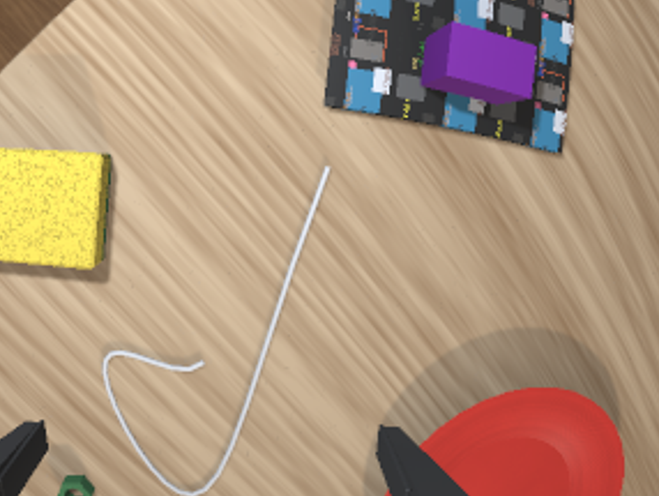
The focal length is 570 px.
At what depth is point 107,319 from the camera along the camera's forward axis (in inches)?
14.66

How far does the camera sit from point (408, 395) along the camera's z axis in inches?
16.38

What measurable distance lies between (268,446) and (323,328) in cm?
10.0

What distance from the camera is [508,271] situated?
41.4 cm

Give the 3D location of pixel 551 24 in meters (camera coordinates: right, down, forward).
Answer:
(0.166, -0.167, 0.381)

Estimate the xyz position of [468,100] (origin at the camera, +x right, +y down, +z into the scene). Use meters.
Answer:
(0.097, -0.103, 0.380)

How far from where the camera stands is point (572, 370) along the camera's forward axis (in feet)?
1.43

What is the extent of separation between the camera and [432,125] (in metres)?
0.39

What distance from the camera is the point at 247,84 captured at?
0.37 meters

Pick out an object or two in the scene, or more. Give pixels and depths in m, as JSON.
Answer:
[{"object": "nut", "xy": [81, 487], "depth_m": 0.373}, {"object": "plate", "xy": [519, 478], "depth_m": 0.441}, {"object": "sponge", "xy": [24, 206], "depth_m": 0.323}, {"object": "book", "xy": [399, 26], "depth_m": 0.365}, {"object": "block", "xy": [478, 65], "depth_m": 0.327}]

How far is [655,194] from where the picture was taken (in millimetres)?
426

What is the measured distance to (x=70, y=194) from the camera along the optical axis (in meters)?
0.33
